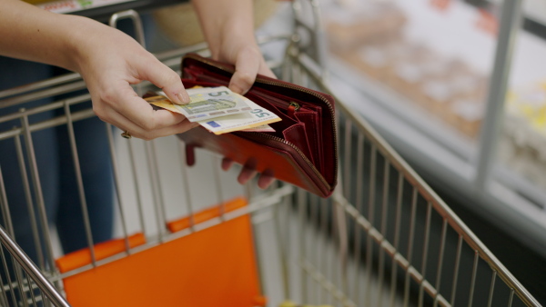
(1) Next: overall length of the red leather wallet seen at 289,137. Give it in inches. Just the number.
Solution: 6.9
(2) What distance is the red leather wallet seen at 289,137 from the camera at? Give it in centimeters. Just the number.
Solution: 91.4
